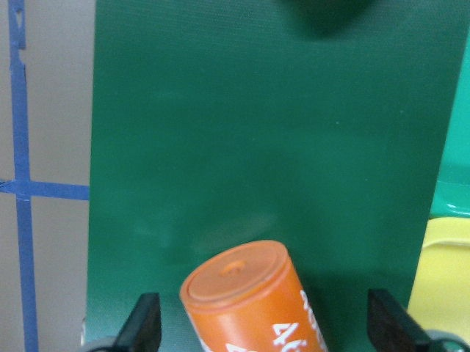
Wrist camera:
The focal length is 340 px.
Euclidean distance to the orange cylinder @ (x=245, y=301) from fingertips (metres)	0.044
